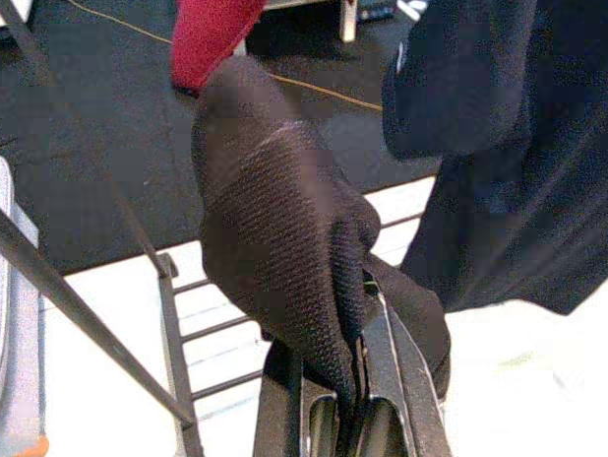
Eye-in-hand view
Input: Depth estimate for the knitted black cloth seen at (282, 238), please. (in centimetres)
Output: Its depth is about 6.7 cm.
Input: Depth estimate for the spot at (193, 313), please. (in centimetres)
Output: Its depth is about 85.4 cm.
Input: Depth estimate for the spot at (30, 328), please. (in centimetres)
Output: Its depth is about 64.4 cm.
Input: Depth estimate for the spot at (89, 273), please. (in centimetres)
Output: Its depth is about 90.4 cm.
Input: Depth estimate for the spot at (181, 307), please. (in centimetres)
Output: Its depth is about 86.1 cm.
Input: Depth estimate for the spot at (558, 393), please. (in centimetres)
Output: Its depth is about 78.4 cm.
